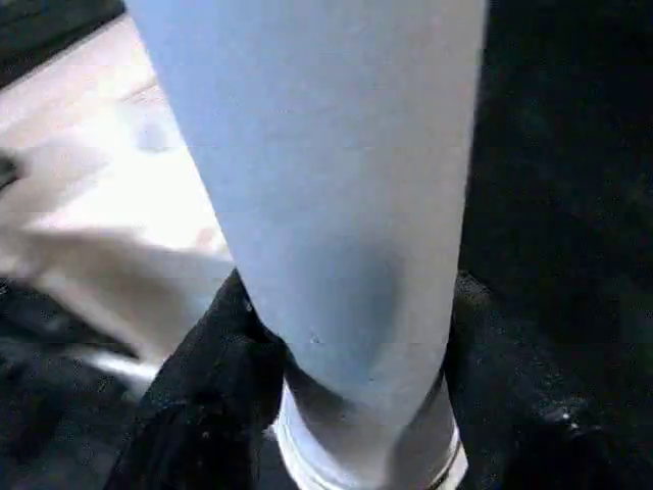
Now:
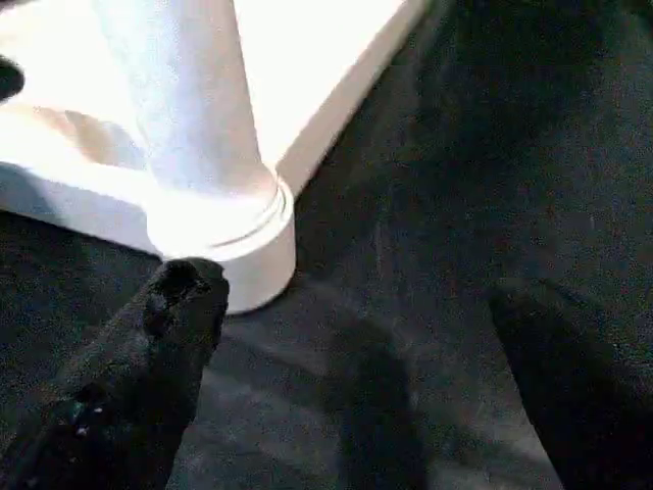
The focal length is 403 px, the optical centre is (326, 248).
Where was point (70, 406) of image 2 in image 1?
on the gripper
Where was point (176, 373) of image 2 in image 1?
on the gripper
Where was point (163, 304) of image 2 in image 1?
on the gripper
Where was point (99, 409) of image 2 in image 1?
on the gripper
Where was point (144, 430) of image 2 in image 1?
on the gripper
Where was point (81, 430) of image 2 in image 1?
on the gripper
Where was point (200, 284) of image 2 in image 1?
on the gripper
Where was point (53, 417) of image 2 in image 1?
on the gripper
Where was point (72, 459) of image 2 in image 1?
on the gripper
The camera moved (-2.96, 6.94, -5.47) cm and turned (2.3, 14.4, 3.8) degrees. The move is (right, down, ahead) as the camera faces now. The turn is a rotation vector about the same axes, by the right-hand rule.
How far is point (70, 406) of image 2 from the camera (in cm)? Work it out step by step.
Match in image 1: it moves with the camera, so can't triangulate
Depth ≈ 5.2 cm
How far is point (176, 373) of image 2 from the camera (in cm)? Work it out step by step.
Match in image 1: it moves with the camera, so can't triangulate
Depth ≈ 7.0 cm
